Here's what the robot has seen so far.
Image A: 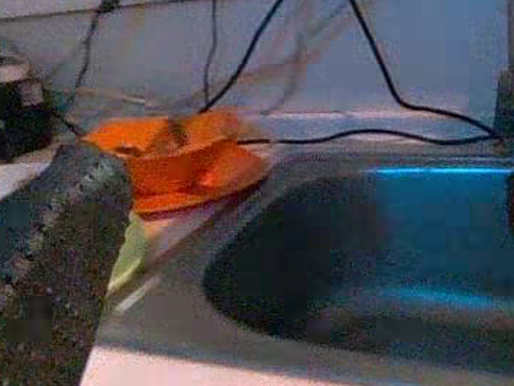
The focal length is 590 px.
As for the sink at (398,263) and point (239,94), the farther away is point (239,94).
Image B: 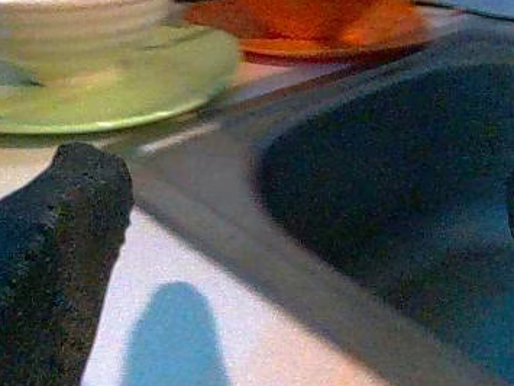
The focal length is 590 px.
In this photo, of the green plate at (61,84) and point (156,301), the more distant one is the green plate at (61,84).
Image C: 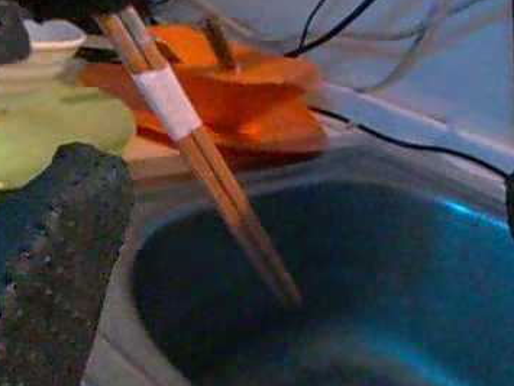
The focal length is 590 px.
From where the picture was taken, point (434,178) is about 20.5 inches away.
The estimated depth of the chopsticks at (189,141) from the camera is 9.8 inches.
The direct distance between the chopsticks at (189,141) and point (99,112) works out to 7.7 inches.
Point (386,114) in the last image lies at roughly 24.0 inches from the camera.
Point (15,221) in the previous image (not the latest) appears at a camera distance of 2.9 inches.
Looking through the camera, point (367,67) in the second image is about 17.7 inches away.
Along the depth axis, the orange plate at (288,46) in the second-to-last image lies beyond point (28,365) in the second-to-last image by 16.0 inches.
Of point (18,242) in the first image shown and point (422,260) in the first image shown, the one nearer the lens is point (18,242) in the first image shown.
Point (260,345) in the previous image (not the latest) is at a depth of 7.7 inches.
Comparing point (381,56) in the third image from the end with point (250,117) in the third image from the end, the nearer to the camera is point (381,56) in the third image from the end.
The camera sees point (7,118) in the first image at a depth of 33.2 inches.
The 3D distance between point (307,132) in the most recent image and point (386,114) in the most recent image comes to 5.1 inches.
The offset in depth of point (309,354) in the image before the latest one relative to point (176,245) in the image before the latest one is -2.2 inches.
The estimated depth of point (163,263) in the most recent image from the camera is 13.2 inches.
